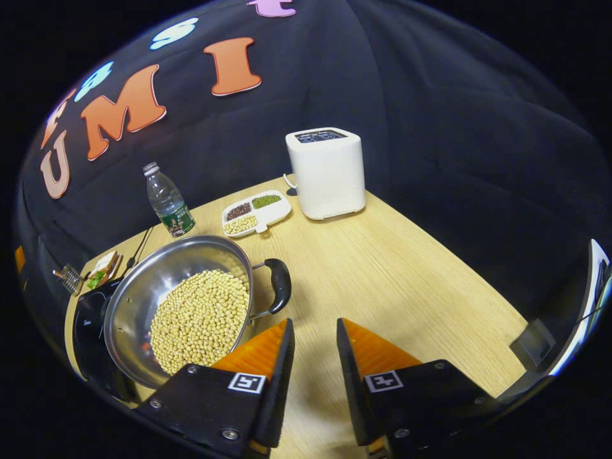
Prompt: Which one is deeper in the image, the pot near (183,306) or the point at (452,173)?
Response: The point at (452,173) is the more distant one.

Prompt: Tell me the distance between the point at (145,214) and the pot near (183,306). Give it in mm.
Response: 548 mm

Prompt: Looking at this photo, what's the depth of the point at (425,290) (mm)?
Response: Looks like 206 mm.

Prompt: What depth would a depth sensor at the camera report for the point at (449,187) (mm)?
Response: Somewhere near 577 mm.

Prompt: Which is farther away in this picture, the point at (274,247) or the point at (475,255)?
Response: The point at (475,255), by depth.

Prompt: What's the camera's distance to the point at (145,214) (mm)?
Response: 564 mm.

